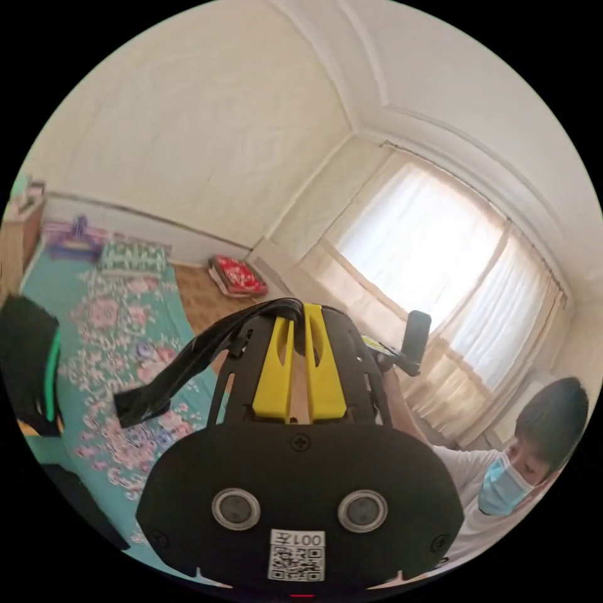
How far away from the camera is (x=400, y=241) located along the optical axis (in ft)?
4.082

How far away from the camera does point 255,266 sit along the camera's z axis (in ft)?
5.718

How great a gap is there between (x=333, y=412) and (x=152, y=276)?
1261mm

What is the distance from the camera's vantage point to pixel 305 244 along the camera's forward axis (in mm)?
1595

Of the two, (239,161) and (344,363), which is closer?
(344,363)

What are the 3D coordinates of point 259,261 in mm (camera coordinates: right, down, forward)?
(-467, -470, 1739)

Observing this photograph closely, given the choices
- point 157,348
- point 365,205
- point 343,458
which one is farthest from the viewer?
point 365,205

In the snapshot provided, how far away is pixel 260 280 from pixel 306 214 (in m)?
0.784

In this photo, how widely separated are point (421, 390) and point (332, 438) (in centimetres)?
156.4

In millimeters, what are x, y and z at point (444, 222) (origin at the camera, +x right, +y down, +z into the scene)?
(1145, -698, 1084)

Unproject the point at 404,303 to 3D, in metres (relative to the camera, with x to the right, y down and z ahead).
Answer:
(0.761, -0.032, 1.227)

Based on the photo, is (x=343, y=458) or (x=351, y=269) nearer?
(x=343, y=458)

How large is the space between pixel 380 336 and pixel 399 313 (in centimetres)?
22.9

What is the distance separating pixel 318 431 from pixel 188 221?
150.9 centimetres

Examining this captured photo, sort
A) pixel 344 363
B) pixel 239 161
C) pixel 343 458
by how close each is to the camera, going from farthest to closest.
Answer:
pixel 239 161 → pixel 344 363 → pixel 343 458

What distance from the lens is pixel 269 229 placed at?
1751 millimetres

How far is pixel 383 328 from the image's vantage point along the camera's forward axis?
127.2 centimetres

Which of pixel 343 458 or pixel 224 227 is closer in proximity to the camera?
pixel 343 458

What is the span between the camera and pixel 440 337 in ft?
3.661

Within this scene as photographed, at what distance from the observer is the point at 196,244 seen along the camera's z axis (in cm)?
124.3

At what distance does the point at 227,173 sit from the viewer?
100.4 cm

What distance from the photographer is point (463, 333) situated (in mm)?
1035

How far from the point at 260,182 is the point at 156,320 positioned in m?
1.313
